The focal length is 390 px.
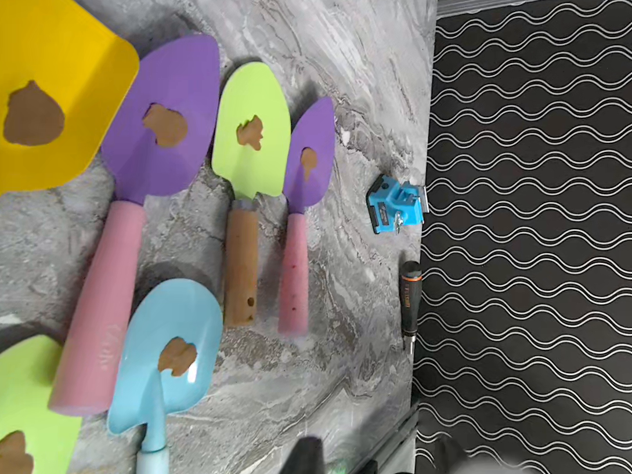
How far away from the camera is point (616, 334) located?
0.53 m

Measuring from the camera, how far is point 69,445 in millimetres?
235

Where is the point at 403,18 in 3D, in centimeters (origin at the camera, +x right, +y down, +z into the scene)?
(13.4, -30.7, 57.3)

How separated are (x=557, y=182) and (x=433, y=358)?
0.37 meters

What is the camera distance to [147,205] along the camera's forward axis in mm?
263

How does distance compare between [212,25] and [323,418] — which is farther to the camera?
[323,418]

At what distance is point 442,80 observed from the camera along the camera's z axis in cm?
72.7

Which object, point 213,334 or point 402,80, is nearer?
point 213,334

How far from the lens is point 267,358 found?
364 millimetres

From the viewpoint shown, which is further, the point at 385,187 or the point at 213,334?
the point at 385,187

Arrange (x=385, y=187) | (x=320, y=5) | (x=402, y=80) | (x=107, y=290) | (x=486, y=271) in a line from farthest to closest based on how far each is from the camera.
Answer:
1. (x=486, y=271)
2. (x=402, y=80)
3. (x=385, y=187)
4. (x=320, y=5)
5. (x=107, y=290)

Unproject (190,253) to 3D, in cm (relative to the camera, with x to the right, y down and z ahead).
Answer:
(-8.4, 1.1, 29.2)

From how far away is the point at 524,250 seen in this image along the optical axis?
62.5 cm

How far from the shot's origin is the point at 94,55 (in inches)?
8.62

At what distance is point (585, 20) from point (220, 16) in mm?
626

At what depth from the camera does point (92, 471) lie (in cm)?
24.7

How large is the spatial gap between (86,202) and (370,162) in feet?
1.13

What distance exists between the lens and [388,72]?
54.1 centimetres

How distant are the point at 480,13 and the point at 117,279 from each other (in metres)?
0.75

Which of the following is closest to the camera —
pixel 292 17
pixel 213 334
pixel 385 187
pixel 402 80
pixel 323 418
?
pixel 213 334

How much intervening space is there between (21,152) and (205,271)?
0.411 feet

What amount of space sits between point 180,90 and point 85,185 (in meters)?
0.08

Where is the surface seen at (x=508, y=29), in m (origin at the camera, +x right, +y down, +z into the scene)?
(0.352, -0.355, 0.663)
